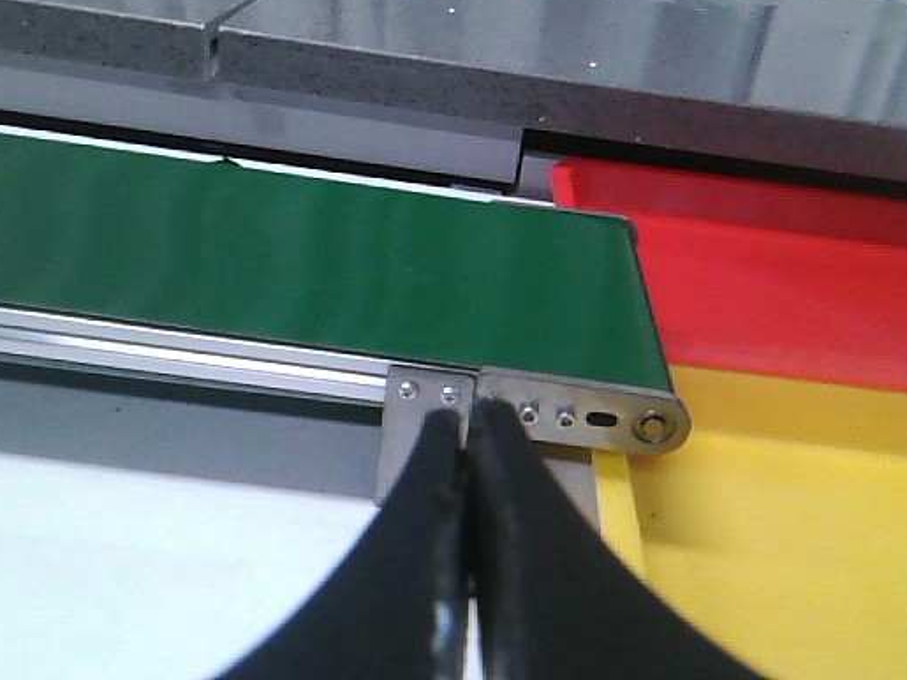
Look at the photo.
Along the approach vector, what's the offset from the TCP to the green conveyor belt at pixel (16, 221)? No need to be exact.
0.26 meters in the pointing direction.
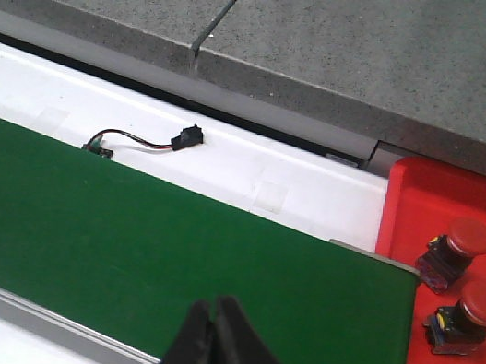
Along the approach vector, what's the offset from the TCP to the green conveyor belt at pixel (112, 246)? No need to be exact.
0.23 meters in the pointing direction.
